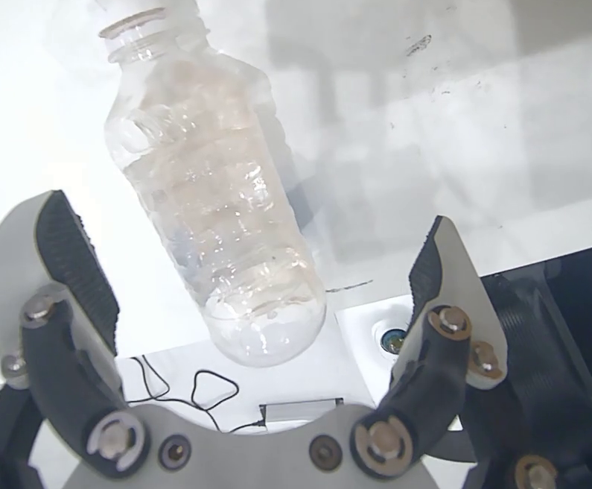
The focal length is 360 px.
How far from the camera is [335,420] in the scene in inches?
2.63

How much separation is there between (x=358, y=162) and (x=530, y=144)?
91mm

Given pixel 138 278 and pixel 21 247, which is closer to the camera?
pixel 21 247

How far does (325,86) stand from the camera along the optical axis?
174 millimetres

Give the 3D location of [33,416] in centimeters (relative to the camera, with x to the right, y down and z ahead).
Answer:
(-6.0, 4.0, 7.7)

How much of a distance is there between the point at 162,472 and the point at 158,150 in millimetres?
112

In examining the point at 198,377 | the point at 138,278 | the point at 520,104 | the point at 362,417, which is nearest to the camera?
the point at 362,417

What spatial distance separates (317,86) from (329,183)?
53mm

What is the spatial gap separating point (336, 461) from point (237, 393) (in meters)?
1.321

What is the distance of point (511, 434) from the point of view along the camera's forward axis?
0.080m

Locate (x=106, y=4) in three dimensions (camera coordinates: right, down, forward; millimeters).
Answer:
(-68, -87, 111)

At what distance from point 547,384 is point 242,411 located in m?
0.976

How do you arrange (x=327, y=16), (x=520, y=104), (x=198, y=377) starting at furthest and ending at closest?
(x=198, y=377), (x=520, y=104), (x=327, y=16)

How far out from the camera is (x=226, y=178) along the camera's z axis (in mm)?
150

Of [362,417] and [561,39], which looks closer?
[362,417]

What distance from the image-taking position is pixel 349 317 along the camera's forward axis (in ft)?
2.098

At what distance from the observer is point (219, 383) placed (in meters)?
1.251

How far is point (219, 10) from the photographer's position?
0.152 meters

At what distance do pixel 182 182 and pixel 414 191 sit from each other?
13.1cm

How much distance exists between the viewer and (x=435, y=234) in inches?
4.81

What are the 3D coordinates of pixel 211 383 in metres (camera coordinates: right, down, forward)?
(-0.292, 0.476, 1.250)

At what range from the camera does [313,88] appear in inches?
6.87

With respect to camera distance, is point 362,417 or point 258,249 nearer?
point 362,417
